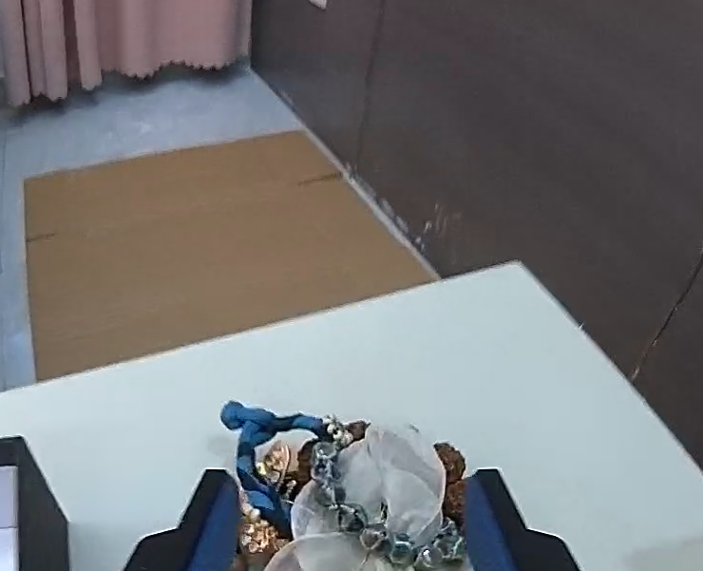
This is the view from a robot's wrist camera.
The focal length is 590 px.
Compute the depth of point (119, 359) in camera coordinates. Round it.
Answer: 77 cm.
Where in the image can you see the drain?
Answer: Not found.
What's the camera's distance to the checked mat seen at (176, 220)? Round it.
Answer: No checked mat in this image.
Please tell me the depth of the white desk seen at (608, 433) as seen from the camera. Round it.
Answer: 24 cm.
